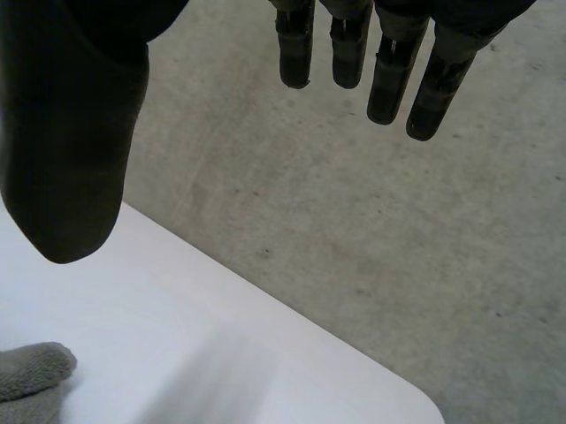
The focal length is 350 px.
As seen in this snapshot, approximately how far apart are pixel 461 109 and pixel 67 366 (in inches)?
26.98

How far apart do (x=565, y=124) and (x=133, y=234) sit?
796 mm

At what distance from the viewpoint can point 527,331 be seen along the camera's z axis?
0.65 m

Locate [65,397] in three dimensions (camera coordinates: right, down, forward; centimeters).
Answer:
(-22.0, 19.4, 35.4)

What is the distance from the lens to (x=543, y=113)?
1.926ft

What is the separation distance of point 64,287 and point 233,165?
36.6cm

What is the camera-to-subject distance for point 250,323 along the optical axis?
0.61 meters

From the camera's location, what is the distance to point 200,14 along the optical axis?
0.67m

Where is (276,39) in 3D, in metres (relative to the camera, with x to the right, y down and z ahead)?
(-0.007, -0.321, 0.656)

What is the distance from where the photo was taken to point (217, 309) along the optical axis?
23.61 inches

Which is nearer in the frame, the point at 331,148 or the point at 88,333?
the point at 88,333

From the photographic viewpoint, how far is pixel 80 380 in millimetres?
374

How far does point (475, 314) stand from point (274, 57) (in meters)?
0.62

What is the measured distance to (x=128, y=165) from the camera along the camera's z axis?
29.61 inches

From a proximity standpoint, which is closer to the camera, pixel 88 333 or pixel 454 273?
pixel 88 333

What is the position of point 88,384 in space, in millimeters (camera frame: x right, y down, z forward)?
(-207, 190, 374)

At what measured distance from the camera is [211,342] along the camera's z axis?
0.52 m

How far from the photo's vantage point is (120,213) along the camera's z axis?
71.5cm

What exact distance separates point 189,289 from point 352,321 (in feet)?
1.09

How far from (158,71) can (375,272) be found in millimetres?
594
